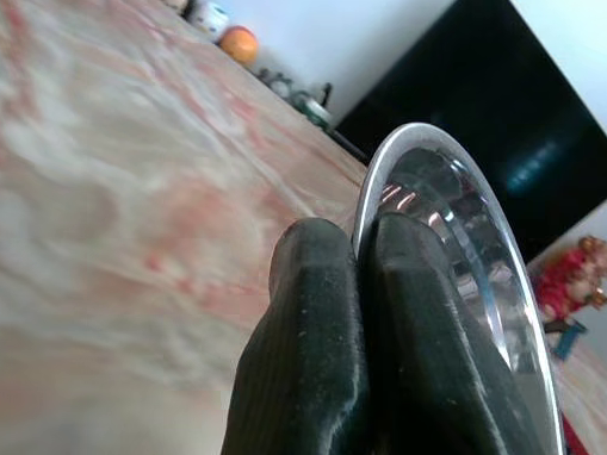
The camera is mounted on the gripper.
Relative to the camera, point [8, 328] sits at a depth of 19.7 centimeters.
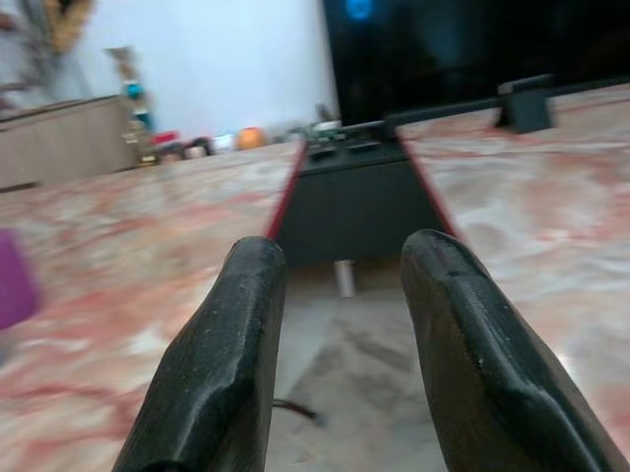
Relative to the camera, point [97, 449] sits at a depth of 22.1 centimeters.
